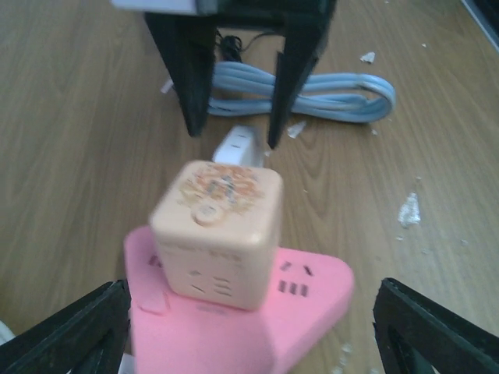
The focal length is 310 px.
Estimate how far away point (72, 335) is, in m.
0.066
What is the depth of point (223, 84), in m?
0.273
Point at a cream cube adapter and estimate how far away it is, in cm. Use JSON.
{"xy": [215, 222], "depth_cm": 13.9}
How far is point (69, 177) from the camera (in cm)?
28.3
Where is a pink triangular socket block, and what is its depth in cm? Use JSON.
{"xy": [182, 335], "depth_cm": 16.1}
